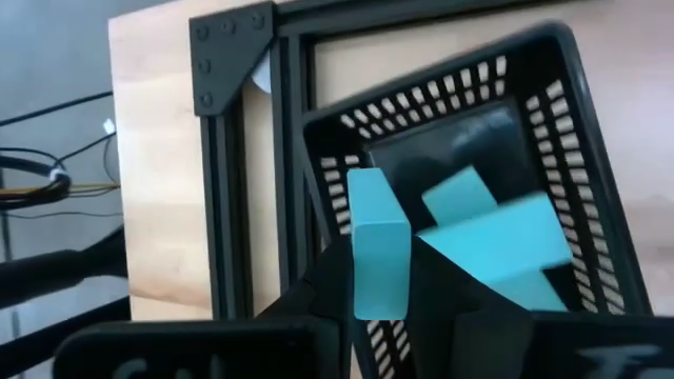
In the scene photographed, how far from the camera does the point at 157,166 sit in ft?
0.872

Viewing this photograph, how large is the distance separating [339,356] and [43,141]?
1.524 metres

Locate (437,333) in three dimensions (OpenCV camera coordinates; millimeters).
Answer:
(19, 27, 66)

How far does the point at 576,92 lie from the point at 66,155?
1425mm

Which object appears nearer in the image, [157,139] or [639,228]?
[639,228]

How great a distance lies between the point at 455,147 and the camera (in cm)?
18.3

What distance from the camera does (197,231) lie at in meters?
0.255

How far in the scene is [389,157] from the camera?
0.642 ft

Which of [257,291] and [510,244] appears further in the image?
[257,291]

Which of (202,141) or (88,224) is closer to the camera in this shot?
(202,141)

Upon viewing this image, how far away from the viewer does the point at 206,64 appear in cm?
21.3

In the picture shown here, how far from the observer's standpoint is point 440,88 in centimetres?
15.3

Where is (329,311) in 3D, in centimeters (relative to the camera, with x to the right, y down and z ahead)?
(-0.2, 2.1, 6.1)

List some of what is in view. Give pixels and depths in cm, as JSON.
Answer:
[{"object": "light-blue bar block", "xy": [376, 247], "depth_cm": 8.7}]

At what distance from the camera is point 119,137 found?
27.8cm

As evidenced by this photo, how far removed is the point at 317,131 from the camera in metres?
0.166

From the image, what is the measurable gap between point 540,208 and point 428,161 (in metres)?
0.061

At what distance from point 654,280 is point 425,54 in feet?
0.521
